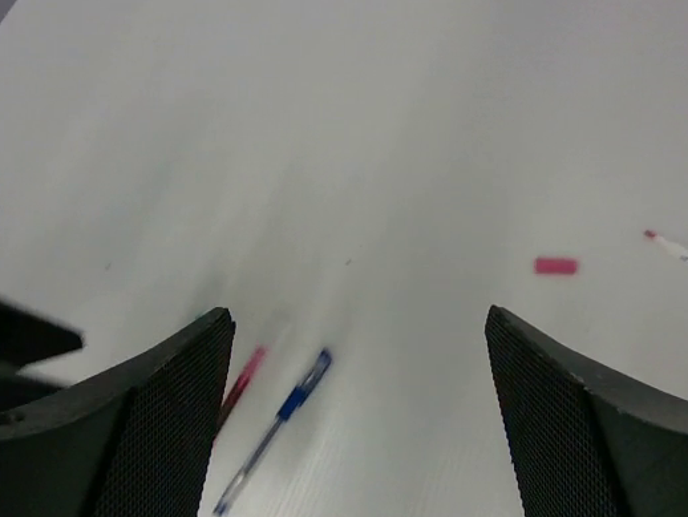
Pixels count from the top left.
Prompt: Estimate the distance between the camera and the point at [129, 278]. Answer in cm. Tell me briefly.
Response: Approximately 48.9 cm.

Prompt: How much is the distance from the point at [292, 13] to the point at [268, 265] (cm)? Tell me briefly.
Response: Estimated: 29.2 cm.

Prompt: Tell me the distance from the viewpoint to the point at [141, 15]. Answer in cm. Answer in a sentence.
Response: That's 61.1 cm.

